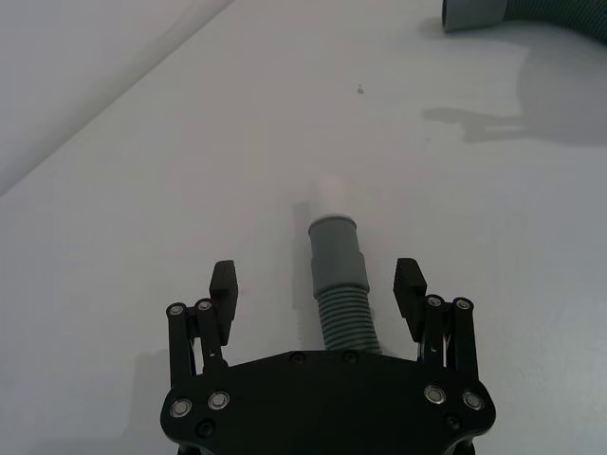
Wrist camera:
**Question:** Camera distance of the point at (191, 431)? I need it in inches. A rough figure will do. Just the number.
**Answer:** 4

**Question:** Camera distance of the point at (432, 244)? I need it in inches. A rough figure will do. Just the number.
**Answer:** 7

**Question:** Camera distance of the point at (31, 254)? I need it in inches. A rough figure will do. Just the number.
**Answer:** 7

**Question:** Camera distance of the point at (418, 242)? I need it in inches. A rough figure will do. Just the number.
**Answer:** 7

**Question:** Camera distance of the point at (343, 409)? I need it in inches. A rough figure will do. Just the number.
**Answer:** 4

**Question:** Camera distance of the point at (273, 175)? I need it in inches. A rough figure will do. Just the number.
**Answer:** 8

